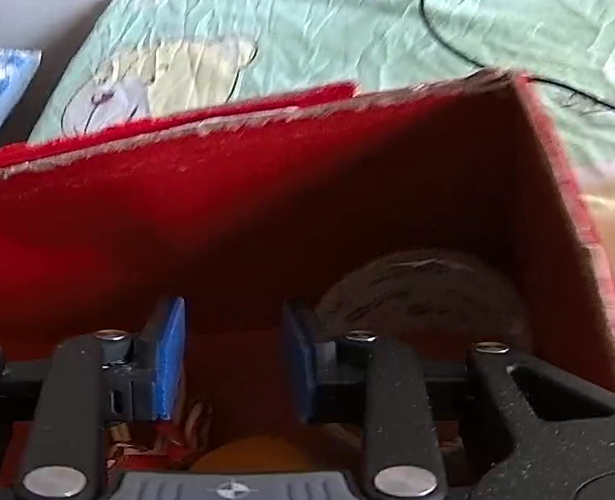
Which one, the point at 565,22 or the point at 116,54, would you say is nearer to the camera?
the point at 565,22

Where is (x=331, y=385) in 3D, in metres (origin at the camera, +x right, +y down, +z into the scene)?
(0.004, 0.023, 0.099)

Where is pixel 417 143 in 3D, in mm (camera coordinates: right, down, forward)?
(36, -34, 189)

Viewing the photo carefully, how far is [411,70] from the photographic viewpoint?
0.375 m

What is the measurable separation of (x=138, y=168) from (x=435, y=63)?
24.7cm

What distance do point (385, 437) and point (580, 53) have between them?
1.180ft

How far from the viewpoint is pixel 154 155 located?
0.623 feet

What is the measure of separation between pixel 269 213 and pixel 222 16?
0.312 meters

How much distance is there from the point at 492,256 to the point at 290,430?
109 millimetres

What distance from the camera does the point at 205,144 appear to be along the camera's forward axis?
18.7cm

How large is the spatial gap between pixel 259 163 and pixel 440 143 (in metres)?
0.059

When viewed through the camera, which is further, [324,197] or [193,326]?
[193,326]

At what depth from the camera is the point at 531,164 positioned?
162 mm

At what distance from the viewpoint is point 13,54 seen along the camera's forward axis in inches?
20.97

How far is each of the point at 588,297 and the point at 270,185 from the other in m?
0.114

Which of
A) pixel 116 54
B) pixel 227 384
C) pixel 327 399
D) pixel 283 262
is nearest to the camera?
pixel 327 399

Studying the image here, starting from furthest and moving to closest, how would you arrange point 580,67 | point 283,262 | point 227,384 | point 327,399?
point 580,67 > point 227,384 > point 283,262 > point 327,399

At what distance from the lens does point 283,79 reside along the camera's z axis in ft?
1.296

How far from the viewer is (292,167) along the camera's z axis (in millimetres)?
197

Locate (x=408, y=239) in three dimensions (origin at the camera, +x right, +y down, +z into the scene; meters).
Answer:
(0.039, -0.004, 0.228)

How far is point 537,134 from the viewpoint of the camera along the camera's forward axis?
15.1cm

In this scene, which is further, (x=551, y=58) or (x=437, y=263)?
(x=551, y=58)

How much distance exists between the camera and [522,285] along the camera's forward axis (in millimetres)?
203
